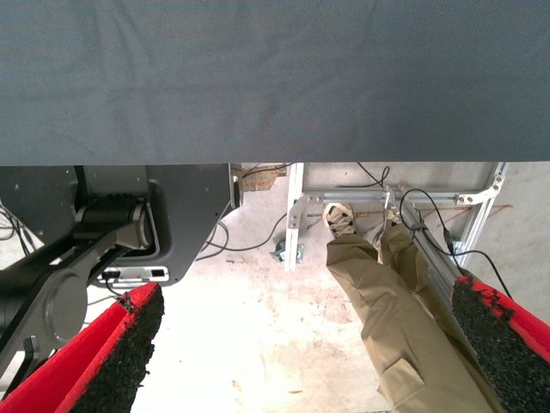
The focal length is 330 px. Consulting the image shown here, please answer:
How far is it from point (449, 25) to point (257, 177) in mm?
1085

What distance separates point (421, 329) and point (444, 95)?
69.6cm

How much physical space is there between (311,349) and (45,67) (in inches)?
75.46

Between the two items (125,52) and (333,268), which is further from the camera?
(333,268)

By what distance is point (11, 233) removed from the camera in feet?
4.548

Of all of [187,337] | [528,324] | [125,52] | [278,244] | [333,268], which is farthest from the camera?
[187,337]

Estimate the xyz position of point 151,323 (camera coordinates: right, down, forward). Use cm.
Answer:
(-3.4, 3.2, 8.6)

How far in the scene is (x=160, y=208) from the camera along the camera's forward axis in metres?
0.976

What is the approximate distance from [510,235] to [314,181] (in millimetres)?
1004

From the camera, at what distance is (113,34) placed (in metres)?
0.204

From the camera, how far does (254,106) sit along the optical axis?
232 mm

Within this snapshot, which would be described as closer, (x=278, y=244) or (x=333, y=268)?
(x=333, y=268)

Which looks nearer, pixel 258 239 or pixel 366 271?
pixel 366 271

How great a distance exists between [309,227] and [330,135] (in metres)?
1.210

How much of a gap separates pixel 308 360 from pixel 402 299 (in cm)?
126.0

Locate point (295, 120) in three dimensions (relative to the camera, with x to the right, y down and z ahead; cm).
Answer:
(1.1, -5.9, 23.7)

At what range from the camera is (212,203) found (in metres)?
0.983

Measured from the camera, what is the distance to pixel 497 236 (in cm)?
152.8

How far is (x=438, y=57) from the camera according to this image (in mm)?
221

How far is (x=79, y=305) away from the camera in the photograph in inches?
22.52

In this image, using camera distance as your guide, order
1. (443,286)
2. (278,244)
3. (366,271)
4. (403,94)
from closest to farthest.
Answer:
(403,94) → (443,286) → (366,271) → (278,244)

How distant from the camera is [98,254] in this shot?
721 millimetres

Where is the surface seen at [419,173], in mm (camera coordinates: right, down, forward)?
(539, -110, 1269)
